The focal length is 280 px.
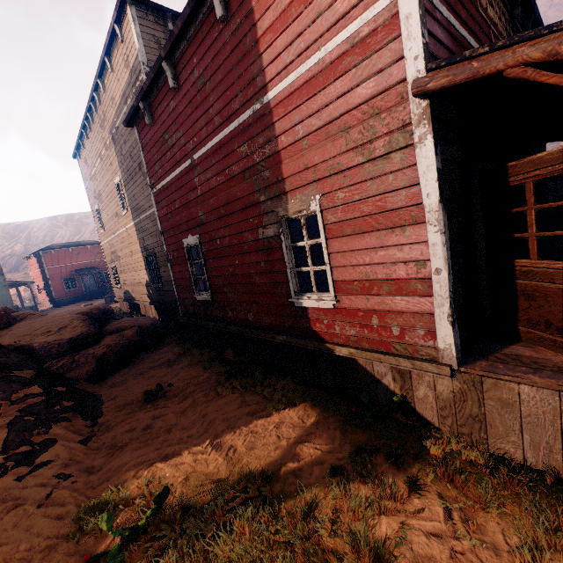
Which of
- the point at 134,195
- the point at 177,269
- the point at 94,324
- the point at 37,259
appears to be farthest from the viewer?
the point at 37,259

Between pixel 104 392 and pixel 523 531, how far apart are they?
7.68 metres

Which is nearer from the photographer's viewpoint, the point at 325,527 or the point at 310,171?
the point at 325,527

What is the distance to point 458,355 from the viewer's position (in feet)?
10.8

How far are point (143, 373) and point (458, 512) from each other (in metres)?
7.46

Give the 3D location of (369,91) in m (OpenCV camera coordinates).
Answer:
(1.01, -2.21, 3.26)

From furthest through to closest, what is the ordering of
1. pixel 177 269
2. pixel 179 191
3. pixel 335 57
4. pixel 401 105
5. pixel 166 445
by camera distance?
pixel 177 269 → pixel 179 191 → pixel 166 445 → pixel 335 57 → pixel 401 105

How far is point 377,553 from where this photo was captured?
2227 mm

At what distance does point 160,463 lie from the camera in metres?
4.07

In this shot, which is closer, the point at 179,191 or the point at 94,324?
the point at 179,191

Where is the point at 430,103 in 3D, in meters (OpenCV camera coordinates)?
(1.52, -1.82, 2.87)

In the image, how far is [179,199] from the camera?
7.49 metres

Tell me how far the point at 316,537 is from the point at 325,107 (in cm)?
484

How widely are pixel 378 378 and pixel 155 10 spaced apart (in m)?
13.0

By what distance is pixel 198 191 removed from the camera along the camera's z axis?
21.8 feet

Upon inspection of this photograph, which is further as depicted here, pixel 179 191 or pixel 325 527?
pixel 179 191

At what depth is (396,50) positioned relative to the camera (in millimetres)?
2963

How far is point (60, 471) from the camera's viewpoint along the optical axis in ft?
13.0

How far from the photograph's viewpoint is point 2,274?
96.3 feet

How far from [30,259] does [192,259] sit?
41.7 meters

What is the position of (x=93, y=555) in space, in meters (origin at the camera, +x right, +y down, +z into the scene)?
(-1.74, 2.54, 2.61)

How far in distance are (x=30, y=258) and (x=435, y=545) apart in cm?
4849

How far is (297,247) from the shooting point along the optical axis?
12.8m
